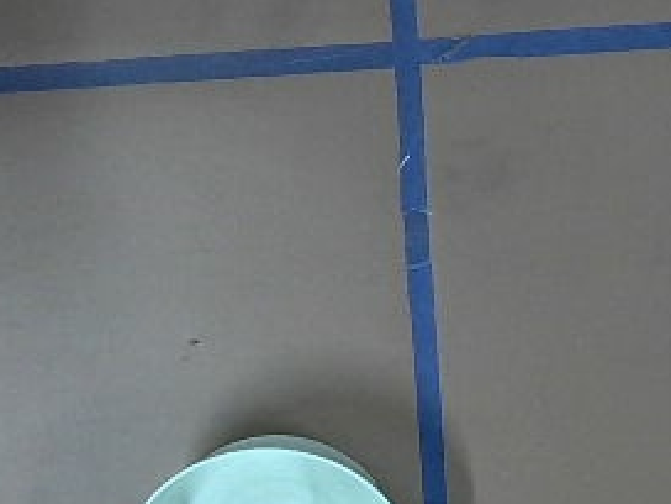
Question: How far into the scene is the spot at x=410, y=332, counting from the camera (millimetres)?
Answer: 471 mm

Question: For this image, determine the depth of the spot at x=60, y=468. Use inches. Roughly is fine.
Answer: 19 in

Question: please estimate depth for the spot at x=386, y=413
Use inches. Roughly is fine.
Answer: 19 in

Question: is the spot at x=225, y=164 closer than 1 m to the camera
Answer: yes

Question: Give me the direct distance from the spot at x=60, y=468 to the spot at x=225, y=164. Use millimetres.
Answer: 147 mm

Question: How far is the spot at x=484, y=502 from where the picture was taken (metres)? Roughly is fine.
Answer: 0.48 m

